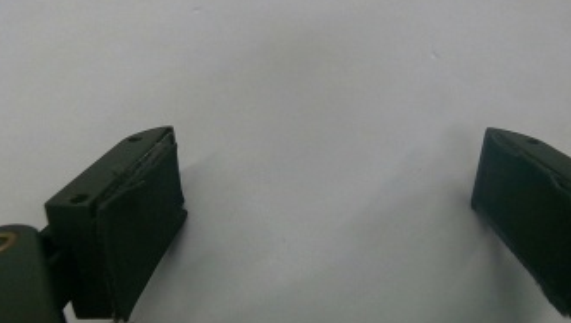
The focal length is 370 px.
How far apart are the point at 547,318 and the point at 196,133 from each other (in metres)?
0.105

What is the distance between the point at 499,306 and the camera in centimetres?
9.1

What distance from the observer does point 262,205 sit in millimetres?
103

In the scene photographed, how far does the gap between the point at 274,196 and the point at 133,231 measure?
0.041 m

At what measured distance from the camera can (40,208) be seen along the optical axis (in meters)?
0.104

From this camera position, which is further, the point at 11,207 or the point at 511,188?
the point at 11,207

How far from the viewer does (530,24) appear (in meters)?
0.126

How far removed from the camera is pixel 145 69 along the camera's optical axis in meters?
0.122

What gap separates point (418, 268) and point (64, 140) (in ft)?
0.349

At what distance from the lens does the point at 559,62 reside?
0.393 ft

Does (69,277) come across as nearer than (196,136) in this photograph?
Yes

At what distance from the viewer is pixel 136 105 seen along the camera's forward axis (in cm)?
11.7

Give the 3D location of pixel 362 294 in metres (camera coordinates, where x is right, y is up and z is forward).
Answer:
(0.019, -0.033, 0.093)

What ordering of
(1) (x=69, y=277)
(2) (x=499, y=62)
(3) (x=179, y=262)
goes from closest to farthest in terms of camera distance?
1. (1) (x=69, y=277)
2. (3) (x=179, y=262)
3. (2) (x=499, y=62)

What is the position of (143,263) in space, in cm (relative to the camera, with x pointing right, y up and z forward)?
(-2.8, -2.0, 7.6)

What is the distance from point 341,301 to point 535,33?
0.372ft

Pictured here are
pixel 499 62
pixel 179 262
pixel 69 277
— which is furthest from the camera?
pixel 499 62

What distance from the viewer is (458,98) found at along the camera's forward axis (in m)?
0.115

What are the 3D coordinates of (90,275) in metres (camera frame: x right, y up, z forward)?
(-0.033, -0.019, 0.065)

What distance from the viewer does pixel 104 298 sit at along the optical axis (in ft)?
0.217

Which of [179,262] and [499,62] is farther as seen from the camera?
[499,62]

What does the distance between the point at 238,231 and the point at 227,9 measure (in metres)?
0.079

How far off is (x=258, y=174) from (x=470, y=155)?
62 millimetres
